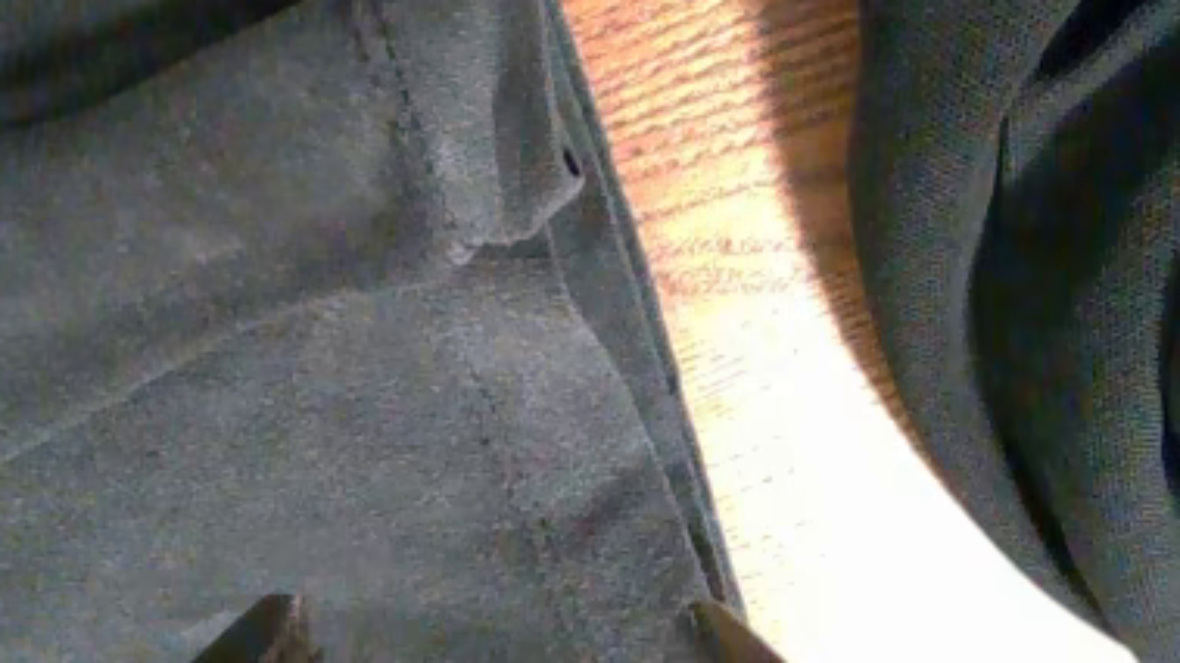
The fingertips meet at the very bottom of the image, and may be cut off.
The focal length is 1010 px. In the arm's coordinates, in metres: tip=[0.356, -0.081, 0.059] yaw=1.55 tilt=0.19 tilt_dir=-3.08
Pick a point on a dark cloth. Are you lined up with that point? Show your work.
Dark cloth: pixel (1169, 160)
Spot straight below the gripper: (494, 410)
Gap right in the picture ≈ 0.086 m
Gap up in the picture ≈ 0.042 m
Picture right, in the arm's axes = (cos(yaw), sin(yaw)) = (cos(1.55), sin(1.55)) = (0.021, 1.000)
Picture up, in the arm's axes = (-sin(yaw), cos(yaw)) = (-1.000, 0.021)
Move = gap right · picture right + gap up · picture up = 0.086 · (0.021, 1.000) + 0.042 · (-1.000, 0.021) = (-0.040, 0.087) m
Goal = tip + move = (0.356, -0.081) + (-0.040, 0.087) = (0.316, 0.006) m
Distance to move = √((-0.040)² + 0.087²) = 0.096 m
Lined up (within 0.02 m)? 0.096 ≥ 0.02, so no
